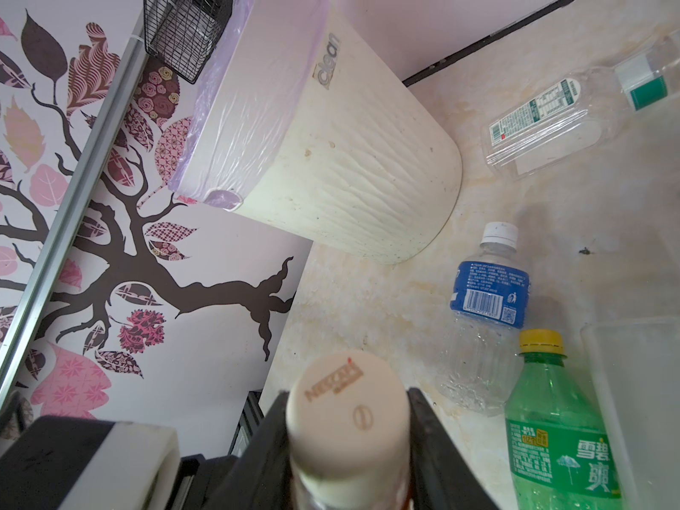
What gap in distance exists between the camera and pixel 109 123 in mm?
514

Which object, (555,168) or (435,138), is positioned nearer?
(555,168)

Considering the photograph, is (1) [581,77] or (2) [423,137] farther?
(2) [423,137]

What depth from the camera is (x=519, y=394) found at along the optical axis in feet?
0.72

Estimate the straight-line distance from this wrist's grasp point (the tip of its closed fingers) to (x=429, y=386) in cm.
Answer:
27.6

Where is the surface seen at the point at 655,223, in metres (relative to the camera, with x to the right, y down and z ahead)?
(0.246, -0.023, 0.213)

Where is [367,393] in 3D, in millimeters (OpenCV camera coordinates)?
(8, 36, 82)

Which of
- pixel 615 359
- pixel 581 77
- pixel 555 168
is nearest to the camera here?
pixel 615 359

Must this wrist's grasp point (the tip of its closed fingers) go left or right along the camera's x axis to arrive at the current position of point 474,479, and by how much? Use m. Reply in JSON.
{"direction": "right", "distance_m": 0.026}

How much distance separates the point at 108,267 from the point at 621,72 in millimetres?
777

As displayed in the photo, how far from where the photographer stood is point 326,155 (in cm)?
27.1

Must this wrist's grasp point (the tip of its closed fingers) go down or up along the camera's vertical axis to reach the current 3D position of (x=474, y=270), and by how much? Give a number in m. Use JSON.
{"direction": "up", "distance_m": 0.033}

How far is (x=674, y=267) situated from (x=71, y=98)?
823 mm

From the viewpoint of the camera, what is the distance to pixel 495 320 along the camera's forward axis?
24.1 centimetres

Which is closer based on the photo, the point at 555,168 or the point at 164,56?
the point at 555,168

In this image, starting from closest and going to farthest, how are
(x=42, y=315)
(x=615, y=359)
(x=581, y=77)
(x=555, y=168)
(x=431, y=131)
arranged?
(x=615, y=359)
(x=581, y=77)
(x=555, y=168)
(x=431, y=131)
(x=42, y=315)

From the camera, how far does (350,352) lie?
3.60 inches

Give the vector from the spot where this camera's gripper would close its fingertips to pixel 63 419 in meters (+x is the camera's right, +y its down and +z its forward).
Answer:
(-0.097, 0.007, 0.008)

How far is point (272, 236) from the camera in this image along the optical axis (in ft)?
2.37

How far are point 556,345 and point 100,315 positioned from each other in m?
0.72

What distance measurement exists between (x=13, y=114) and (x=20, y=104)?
19 millimetres

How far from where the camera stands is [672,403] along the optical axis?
153 mm

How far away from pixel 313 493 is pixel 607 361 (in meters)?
0.20

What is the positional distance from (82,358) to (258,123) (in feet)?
1.97

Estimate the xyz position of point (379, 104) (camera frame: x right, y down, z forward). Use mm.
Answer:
(41, -145, 285)

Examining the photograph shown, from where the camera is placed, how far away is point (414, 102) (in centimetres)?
33.8

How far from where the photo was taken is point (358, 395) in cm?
8.2
